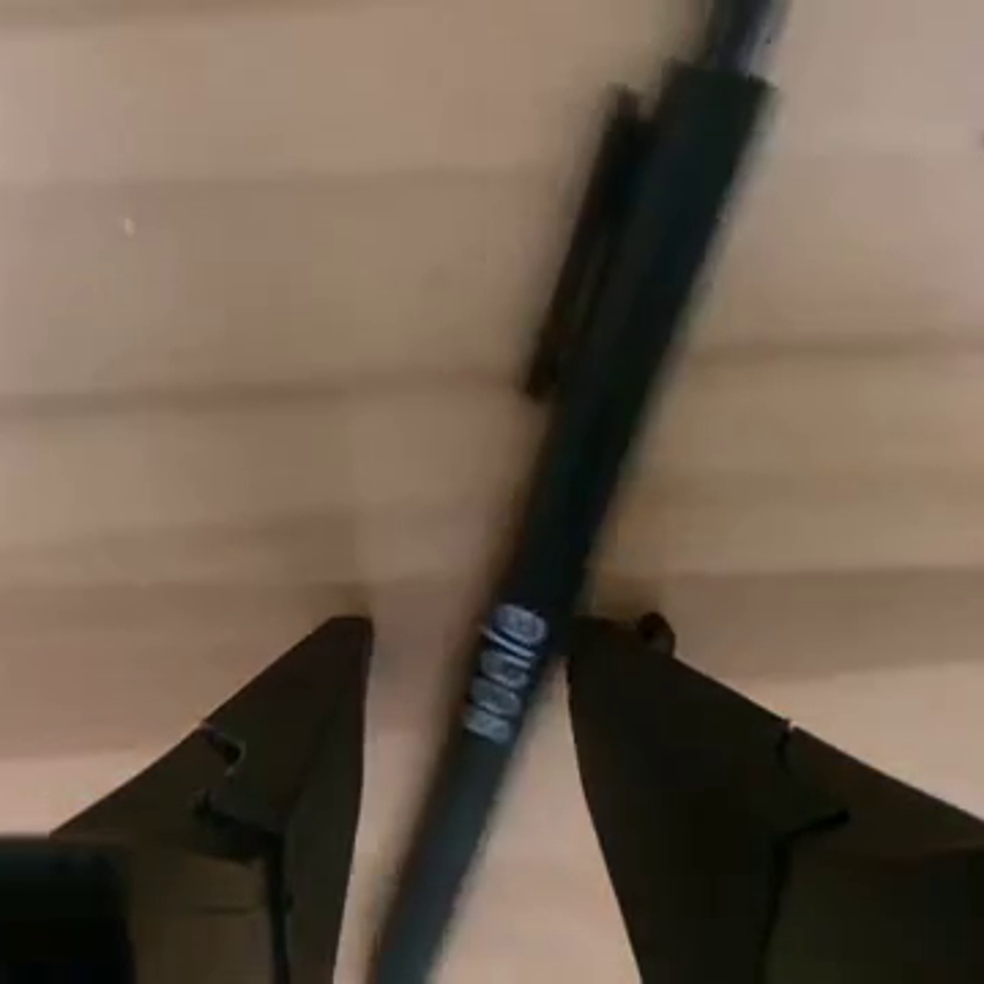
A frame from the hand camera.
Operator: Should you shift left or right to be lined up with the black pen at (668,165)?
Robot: right
